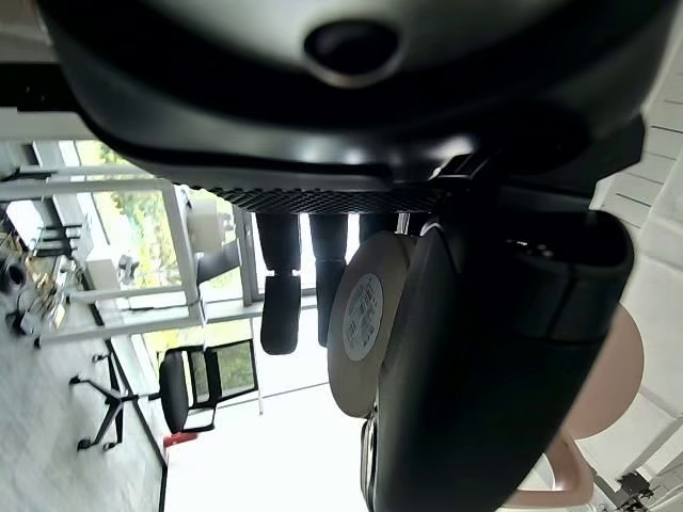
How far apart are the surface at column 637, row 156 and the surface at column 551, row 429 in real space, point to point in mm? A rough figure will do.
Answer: Approximately 54 mm
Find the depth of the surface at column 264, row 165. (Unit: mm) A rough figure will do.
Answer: Approximately 56 mm
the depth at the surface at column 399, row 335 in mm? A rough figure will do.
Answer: Approximately 73 mm
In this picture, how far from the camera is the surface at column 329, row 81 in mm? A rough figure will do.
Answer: Approximately 48 mm
